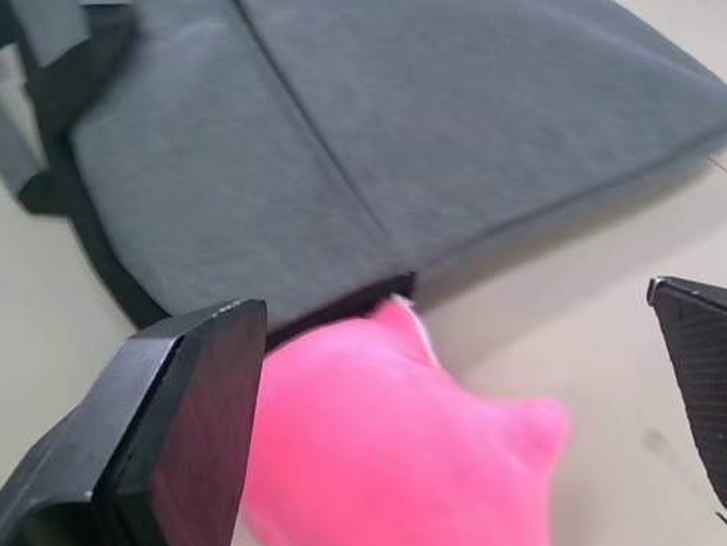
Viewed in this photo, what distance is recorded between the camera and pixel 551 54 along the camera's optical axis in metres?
0.27

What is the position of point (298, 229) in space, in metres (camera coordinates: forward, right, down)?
(0.201, -0.022, -0.015)

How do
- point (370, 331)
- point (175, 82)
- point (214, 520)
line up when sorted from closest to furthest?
point (214, 520) → point (370, 331) → point (175, 82)

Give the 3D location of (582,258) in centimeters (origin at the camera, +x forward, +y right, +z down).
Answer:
(24.2, 9.3, -0.6)

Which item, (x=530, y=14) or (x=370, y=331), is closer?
(x=370, y=331)

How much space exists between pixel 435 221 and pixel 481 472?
93 mm

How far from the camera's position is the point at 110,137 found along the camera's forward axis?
0.722 ft

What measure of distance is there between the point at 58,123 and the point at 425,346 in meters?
0.16

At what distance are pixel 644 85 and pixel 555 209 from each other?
0.10 m

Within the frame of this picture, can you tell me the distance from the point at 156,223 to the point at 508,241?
12.3 centimetres

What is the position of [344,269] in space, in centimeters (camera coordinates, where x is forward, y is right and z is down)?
(19.4, -0.6, -0.1)

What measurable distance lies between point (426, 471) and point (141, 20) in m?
0.23

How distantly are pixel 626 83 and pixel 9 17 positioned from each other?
0.28 m

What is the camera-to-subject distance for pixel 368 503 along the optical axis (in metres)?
0.14

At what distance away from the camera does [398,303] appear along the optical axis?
18.7 centimetres

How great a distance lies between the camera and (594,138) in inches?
9.44

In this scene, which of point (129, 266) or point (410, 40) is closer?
point (129, 266)

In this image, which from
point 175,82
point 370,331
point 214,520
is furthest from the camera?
point 175,82

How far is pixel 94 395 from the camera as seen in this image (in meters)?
0.07

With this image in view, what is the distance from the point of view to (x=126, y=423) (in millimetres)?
62

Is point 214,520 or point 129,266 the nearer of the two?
point 214,520

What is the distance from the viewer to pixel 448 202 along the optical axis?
0.21m

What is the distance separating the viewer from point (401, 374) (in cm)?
15.8
